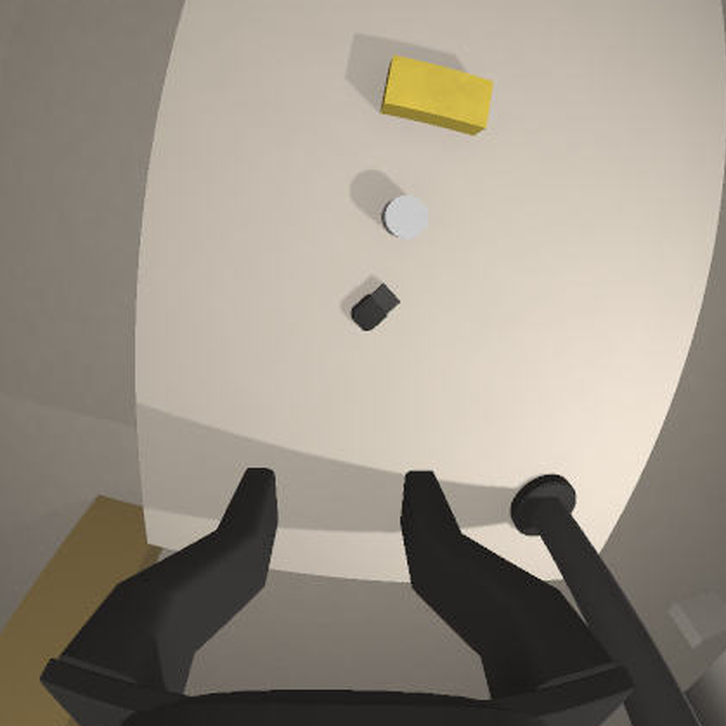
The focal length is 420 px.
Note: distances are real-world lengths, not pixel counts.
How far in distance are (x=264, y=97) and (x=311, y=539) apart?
50.1 cm

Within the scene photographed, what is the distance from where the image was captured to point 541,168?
0.372 meters

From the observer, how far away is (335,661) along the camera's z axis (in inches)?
70.92

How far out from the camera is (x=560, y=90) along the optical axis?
0.344 m

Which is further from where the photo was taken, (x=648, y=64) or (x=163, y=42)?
(x=163, y=42)

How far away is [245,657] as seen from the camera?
177.6 centimetres

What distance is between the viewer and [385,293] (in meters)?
0.393

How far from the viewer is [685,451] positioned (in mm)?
1512

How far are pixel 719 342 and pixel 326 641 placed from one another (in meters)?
2.230

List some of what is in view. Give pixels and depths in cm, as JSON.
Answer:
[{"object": "block", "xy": [437, 96], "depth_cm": 31.3}, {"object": "cylinder", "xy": [404, 217], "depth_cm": 35.1}, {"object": "plug", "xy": [373, 307], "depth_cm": 39.5}]

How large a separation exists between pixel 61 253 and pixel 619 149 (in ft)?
4.818

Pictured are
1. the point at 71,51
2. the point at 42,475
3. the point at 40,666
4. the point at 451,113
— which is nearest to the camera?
the point at 451,113

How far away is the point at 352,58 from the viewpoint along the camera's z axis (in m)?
0.328

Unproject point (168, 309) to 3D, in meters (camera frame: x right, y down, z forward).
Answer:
(-0.197, -0.054, 0.397)

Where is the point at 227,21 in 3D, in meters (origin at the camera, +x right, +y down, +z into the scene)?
(-0.129, -0.334, 0.305)

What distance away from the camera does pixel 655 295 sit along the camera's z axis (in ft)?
1.386

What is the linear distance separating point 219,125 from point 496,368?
374 millimetres

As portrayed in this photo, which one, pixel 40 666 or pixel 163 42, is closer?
pixel 40 666
